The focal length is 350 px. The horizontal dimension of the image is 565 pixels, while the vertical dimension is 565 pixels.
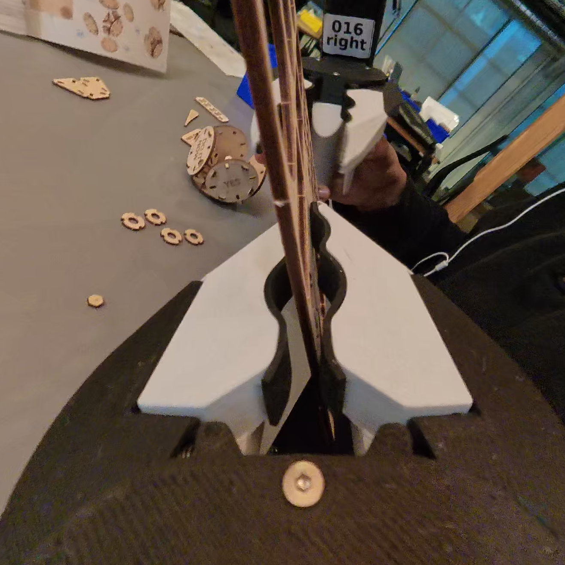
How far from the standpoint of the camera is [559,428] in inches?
2.37

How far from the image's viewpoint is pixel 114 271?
249mm

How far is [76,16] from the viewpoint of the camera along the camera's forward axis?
1.216 ft

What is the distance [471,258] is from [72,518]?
384mm

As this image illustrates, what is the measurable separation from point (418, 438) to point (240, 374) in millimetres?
35

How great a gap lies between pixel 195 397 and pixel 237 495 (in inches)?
0.84

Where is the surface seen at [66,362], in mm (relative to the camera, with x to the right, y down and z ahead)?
(-113, 41, 199)

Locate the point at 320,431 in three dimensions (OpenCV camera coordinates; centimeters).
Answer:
(2.9, 10.6, 26.1)

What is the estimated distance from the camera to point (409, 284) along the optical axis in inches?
3.63

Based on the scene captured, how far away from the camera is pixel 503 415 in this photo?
0.063 metres

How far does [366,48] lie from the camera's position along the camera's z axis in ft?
0.830

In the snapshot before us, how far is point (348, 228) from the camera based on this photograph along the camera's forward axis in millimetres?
115

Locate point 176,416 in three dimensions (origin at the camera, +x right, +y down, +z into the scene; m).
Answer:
(-0.019, 0.024, 0.068)

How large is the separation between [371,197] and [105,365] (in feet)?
0.919

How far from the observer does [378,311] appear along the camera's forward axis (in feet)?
0.279

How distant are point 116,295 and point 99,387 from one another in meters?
0.182

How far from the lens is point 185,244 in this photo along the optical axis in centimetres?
30.7
